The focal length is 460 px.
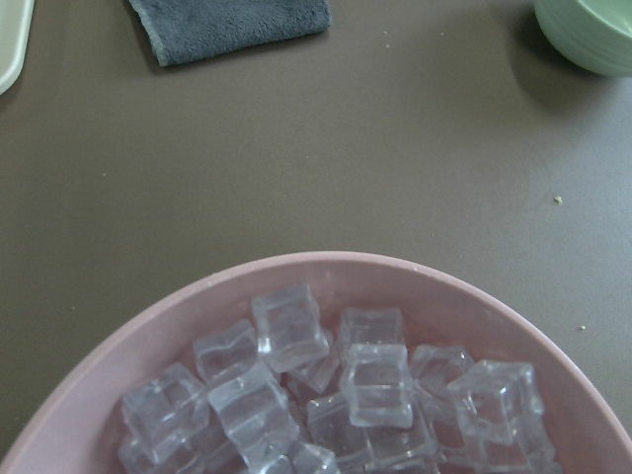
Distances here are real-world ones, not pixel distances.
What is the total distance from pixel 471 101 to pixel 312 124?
0.12 metres

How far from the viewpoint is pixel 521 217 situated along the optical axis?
29.0 cm

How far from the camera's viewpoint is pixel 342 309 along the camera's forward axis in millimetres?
182

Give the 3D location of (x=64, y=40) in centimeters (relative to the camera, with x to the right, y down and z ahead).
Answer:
(-16.0, -12.3, 28.8)

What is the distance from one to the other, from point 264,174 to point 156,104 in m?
0.08

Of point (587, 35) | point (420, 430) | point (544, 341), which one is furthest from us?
point (587, 35)

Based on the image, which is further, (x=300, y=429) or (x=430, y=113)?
(x=430, y=113)

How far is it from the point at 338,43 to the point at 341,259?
21.9 cm

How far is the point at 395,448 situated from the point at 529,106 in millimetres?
262

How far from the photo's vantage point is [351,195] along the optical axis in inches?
10.94

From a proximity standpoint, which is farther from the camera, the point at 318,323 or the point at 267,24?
the point at 267,24

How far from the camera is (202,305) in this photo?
6.06 inches

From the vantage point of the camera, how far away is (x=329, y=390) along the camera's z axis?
0.548 ft

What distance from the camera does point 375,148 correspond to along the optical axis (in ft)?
0.96

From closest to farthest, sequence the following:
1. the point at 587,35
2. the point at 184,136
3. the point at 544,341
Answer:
1. the point at 544,341
2. the point at 184,136
3. the point at 587,35

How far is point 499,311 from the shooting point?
6.02 inches

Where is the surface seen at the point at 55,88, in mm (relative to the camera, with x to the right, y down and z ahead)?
(-158, -89, 275)

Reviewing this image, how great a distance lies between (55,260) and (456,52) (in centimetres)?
29.7

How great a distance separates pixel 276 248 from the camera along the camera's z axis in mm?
258

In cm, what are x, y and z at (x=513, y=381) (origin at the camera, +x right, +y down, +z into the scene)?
(7.0, 5.2, 16.2)

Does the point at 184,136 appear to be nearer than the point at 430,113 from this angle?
Yes

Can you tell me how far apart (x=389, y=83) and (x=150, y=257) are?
19.4 cm

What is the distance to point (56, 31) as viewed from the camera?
29.0 centimetres
